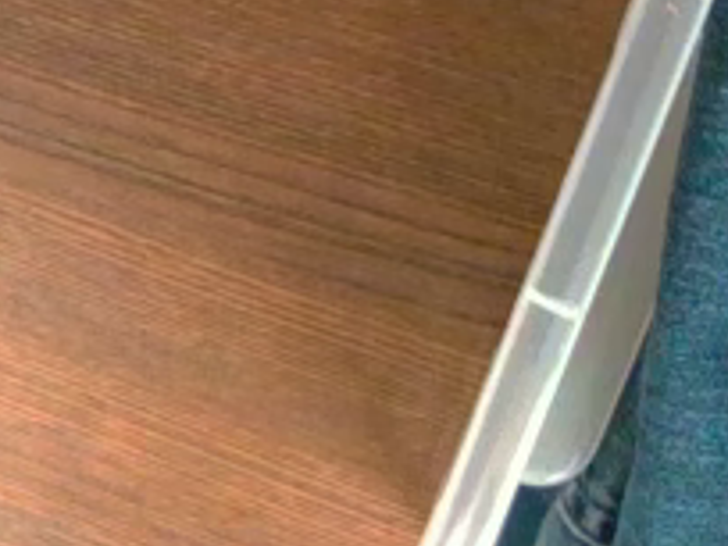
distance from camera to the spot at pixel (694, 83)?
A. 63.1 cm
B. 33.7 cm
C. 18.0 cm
C.
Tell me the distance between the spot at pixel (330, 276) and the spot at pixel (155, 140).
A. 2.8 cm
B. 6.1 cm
B.
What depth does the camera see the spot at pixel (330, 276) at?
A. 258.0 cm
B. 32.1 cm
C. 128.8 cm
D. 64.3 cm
B.
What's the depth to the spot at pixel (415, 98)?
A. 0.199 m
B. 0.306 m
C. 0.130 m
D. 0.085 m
B.
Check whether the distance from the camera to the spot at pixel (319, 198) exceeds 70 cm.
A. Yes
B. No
B.
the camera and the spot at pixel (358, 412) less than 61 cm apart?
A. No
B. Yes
B.
